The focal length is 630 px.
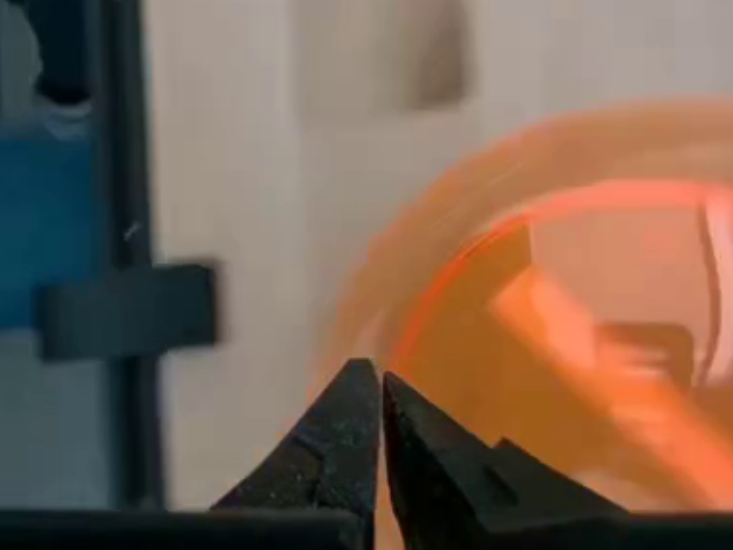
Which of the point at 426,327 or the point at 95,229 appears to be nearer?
the point at 426,327

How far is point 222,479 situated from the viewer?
0.186m

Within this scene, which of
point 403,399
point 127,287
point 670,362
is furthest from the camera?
point 127,287

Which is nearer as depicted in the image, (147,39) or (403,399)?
(403,399)

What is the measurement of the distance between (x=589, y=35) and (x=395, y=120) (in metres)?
0.054

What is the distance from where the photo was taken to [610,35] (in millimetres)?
167

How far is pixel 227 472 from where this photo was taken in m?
0.186

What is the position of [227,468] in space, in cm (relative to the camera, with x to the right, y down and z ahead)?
(-4.2, 5.9, 18.6)

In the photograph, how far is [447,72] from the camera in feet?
0.572

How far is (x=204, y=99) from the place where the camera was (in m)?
0.188

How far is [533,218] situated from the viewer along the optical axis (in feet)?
0.553

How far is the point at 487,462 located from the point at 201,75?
15.7 centimetres

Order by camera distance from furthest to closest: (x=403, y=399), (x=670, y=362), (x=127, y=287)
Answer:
1. (x=127, y=287)
2. (x=670, y=362)
3. (x=403, y=399)

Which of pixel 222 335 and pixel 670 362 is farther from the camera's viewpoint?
pixel 222 335

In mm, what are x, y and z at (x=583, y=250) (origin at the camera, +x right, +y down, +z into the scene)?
(55, -6, 166)

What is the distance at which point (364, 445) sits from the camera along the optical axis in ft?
0.242

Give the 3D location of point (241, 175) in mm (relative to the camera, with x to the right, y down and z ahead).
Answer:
(-38, -30, 185)

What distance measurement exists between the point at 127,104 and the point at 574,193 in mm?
136

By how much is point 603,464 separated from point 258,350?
0.097 m

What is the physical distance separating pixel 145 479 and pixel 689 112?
0.608 ft

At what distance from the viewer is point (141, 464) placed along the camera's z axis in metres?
0.191

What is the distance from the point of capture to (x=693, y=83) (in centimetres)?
16.3
